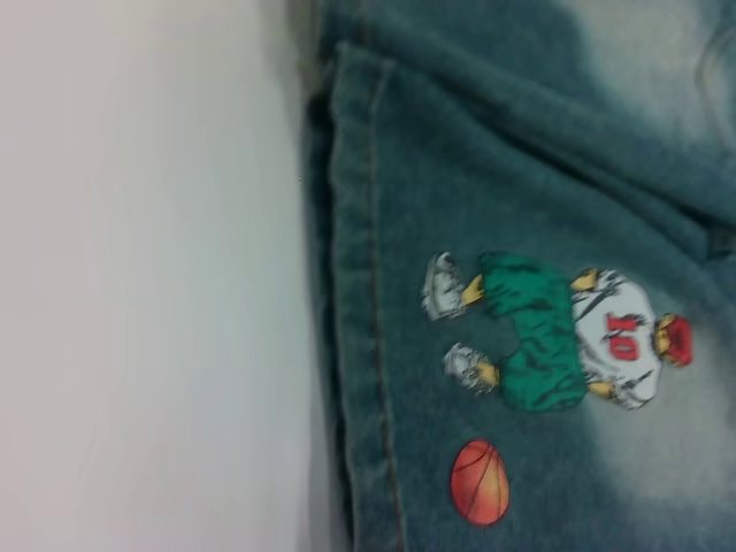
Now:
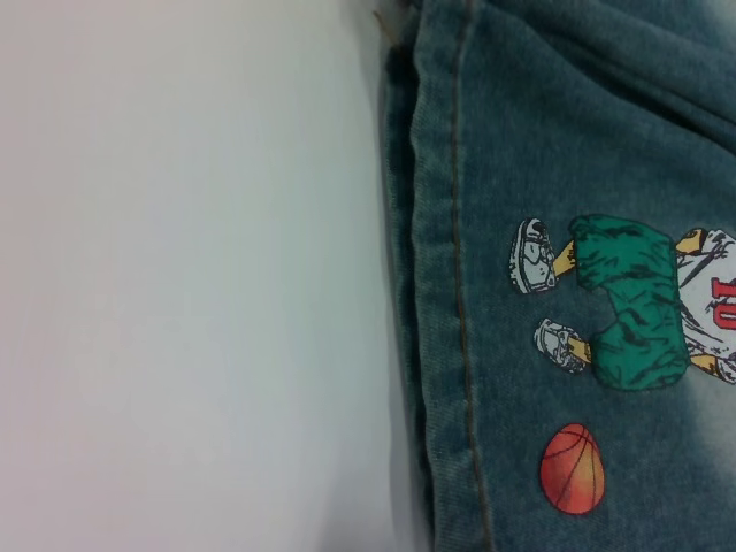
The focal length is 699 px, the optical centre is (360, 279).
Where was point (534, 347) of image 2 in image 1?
[442, 369]
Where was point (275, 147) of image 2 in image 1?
[205, 179]
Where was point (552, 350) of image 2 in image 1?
[462, 371]
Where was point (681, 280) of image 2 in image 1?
[578, 313]
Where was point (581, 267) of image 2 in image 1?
[488, 297]
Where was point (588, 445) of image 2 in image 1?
[492, 460]
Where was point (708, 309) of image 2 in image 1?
[604, 341]
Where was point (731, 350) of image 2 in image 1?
[627, 378]
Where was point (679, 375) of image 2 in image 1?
[578, 399]
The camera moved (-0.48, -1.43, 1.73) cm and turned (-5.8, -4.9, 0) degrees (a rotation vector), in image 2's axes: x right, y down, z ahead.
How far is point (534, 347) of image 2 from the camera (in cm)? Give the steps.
Same point in image 1: (442, 369)
Lens distortion: small
Without the rotation = (442, 369) rotated by (5.8, 4.9, 0) degrees = (503, 298)
Shift in y = 298 - 347 = -49 px
Pixels from centre = 298 - 279 = 19 px
Depth = (focal length · move down - pixels from centre · move ahead) / shift = (699 · (-1.43) - 19 · 1.73) / (-49) = (-999.57 - 32.87) / (-49) = -1032.44 / (-49) = 21.1 cm
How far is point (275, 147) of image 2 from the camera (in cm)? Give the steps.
Same point in image 1: (205, 179)
Lens distortion: small
Without the rotation = (205, 179) rotated by (5.8, 4.9, 0) degrees = (264, 108)
Shift in y = 108 - 147 = -39 px
Pixels from centre = 108 - 279 = -171 px
Depth = (focal length · move down - pixels from centre · move ahead) / shift = (699 · (-1.43) - (-171) · 1.73) / (-39) = (-999.57 - (-295.83)) / (-39) = -703.74 / (-39) = 18.0 cm
